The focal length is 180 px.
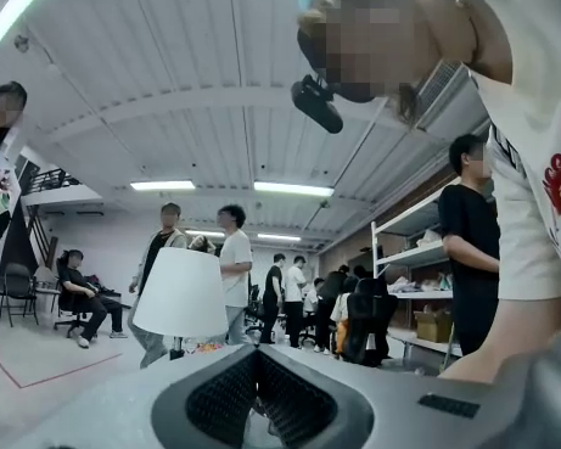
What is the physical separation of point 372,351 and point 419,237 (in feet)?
5.82

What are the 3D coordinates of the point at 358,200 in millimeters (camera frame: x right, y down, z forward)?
(1677, -548, 3928)

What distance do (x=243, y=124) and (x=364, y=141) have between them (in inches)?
64.41

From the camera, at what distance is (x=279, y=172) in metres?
3.26

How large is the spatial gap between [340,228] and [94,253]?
7.64 m

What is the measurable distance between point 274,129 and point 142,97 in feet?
5.61

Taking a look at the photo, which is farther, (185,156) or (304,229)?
(304,229)

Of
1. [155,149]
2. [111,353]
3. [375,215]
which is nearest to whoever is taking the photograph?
[111,353]

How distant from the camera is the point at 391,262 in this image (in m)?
2.18

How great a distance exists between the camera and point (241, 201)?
14.080 feet

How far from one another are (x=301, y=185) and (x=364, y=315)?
2015mm

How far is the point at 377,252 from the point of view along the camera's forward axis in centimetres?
252.0

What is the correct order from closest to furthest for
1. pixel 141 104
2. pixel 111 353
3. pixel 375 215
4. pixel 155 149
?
1. pixel 111 353
2. pixel 141 104
3. pixel 155 149
4. pixel 375 215

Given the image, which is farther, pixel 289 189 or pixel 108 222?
pixel 108 222

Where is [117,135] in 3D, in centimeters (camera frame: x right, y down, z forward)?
(-240.5, -148.8, 209.7)

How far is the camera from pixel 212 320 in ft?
1.09

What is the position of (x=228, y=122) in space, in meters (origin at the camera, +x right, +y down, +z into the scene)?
(-0.644, -1.359, 2.245)

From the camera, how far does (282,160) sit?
2.96 metres

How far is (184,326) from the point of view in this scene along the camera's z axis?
0.28 m

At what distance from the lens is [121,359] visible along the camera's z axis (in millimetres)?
1170

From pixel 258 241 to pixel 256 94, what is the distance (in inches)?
180.97

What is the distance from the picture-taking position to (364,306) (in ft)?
5.16

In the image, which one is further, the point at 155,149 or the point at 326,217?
the point at 326,217
